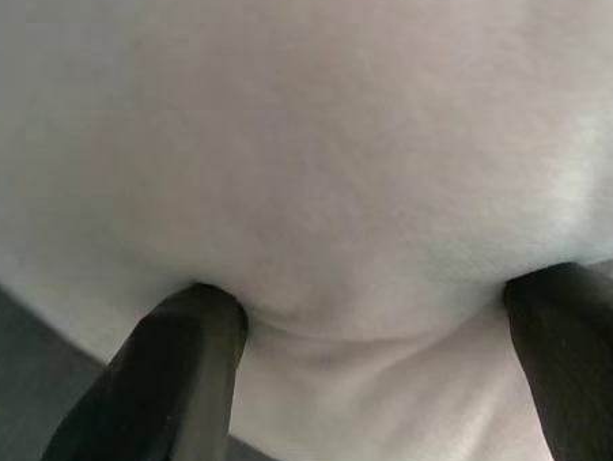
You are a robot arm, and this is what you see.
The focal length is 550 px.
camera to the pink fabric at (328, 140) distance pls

7.0 cm

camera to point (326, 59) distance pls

6.2 cm

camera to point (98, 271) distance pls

9.0 cm

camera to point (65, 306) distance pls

9.9 cm

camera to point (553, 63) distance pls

6.4 cm

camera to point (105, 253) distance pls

8.8 cm

